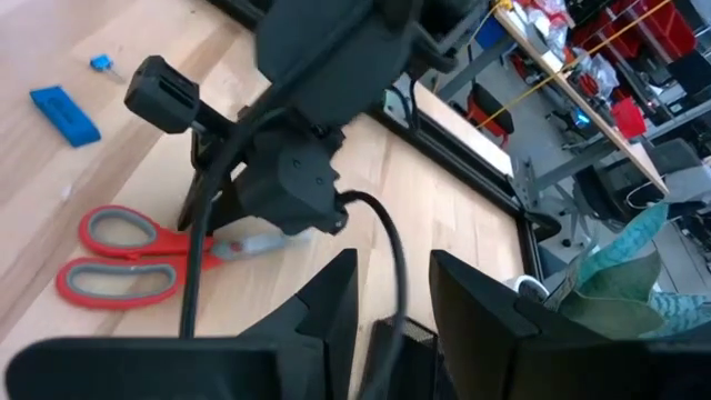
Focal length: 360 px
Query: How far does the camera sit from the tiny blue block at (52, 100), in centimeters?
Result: 26.2 centimeters
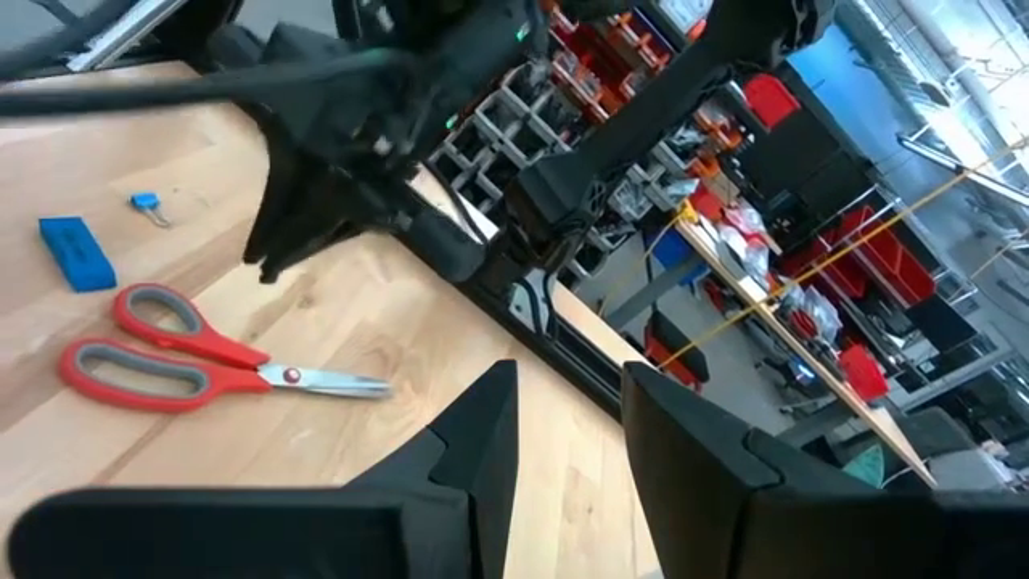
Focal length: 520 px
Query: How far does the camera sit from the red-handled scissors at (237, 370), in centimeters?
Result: 31.7 centimeters
